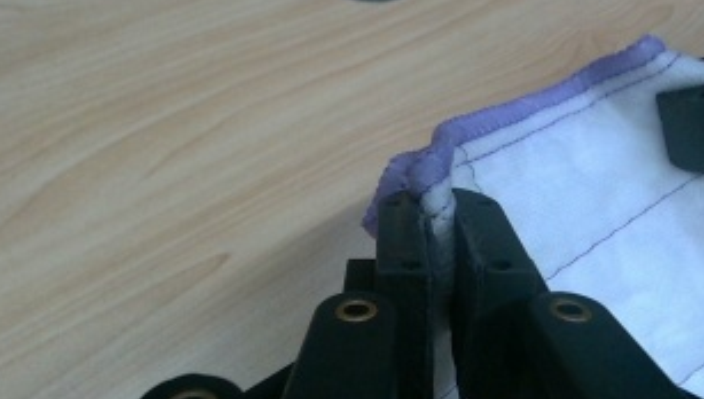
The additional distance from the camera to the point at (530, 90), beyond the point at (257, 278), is 2.0 inches.
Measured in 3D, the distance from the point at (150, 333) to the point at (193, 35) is 5.5 inches.
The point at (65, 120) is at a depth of 8.1 inches.
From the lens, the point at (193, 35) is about 9.3 inches away.
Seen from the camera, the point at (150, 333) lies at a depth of 6.2 inches.
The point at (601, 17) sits 9.8 inches from the camera.
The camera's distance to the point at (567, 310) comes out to 2.7 inches.
